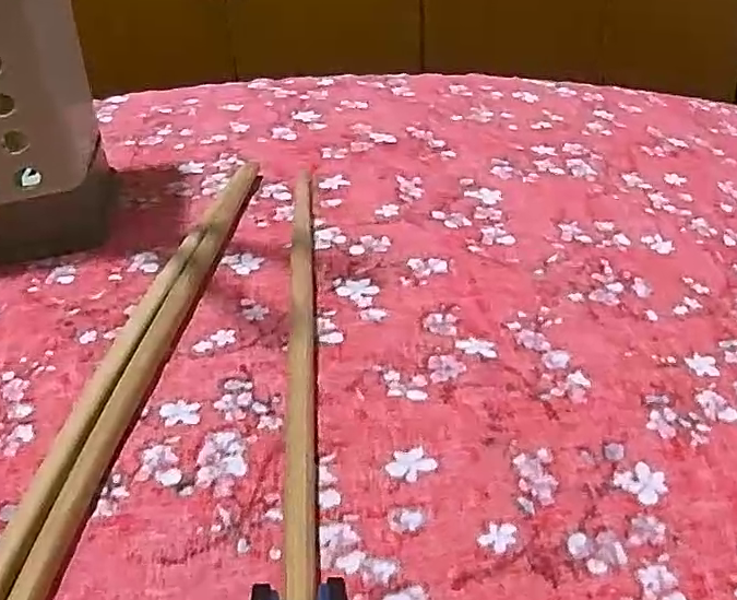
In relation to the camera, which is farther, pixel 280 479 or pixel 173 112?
pixel 173 112

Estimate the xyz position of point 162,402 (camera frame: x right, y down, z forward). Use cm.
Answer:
(-5.2, 2.5, 16.4)

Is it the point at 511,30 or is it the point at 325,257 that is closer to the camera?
the point at 325,257

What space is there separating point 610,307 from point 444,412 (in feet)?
0.230

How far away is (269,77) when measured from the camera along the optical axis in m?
1.323

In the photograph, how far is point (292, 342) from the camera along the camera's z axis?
0.589 ft

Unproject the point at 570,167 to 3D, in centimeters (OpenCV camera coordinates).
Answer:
(8.3, -5.7, 26.8)

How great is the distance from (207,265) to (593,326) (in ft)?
0.385

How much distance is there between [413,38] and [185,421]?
129.4cm

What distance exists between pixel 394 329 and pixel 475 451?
4.7cm

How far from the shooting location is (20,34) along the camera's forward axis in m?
0.171

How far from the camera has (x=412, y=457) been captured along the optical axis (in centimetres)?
15.1

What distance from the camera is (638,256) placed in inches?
8.65

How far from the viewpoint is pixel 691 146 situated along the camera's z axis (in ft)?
0.976

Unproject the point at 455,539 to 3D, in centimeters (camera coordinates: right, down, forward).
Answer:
(1.9, 4.9, 13.4)

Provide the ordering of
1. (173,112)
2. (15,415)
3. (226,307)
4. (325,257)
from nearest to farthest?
(15,415), (226,307), (325,257), (173,112)

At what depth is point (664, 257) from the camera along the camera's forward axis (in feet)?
0.721

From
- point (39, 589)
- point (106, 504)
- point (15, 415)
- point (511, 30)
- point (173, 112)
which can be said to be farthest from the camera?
point (511, 30)

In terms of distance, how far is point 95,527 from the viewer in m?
0.135

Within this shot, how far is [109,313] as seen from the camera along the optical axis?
193mm

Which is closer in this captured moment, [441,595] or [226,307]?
[441,595]

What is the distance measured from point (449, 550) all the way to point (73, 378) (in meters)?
0.110
